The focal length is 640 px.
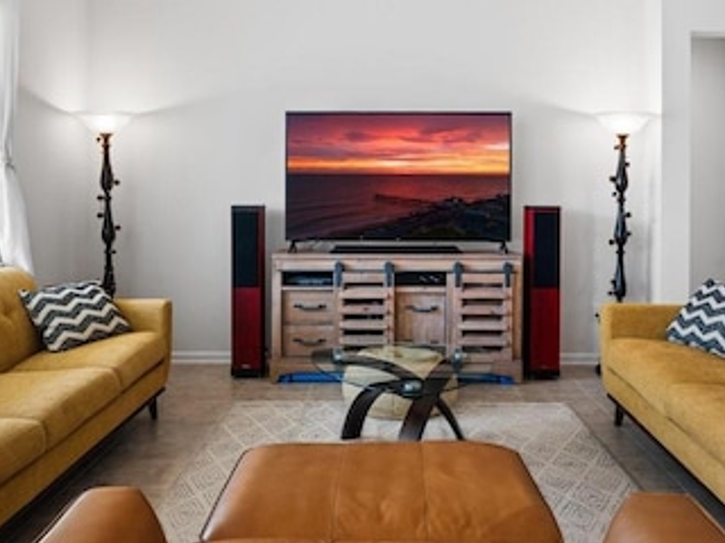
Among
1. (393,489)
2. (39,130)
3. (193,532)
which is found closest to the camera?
(393,489)

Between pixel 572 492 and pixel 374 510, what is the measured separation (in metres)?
1.41

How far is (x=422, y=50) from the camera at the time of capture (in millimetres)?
4533

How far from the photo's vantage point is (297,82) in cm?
459

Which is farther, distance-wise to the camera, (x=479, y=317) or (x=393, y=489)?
(x=479, y=317)

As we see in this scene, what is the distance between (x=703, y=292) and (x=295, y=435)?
89.6 inches

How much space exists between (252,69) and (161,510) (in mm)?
3092

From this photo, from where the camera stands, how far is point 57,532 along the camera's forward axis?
122cm

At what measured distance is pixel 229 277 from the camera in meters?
4.72

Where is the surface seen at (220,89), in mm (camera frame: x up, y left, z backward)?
(1339, 1028, -4603)

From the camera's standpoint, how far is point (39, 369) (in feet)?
9.82

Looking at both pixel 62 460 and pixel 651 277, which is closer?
pixel 62 460

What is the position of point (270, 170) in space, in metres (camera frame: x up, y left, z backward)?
(0.75, 0.67, -4.66)

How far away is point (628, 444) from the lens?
3270 millimetres

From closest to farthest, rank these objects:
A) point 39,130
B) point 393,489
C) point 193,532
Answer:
point 393,489, point 193,532, point 39,130

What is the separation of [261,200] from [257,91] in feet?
2.60

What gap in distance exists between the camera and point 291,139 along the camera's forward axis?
14.7ft

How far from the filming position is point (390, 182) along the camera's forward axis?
14.7 feet

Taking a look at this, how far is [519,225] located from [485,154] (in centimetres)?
58

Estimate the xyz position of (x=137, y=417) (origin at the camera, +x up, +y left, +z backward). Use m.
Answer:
(-0.80, 1.25, -3.71)

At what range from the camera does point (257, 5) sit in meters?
4.52

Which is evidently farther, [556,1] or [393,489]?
[556,1]

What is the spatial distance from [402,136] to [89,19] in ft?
7.92
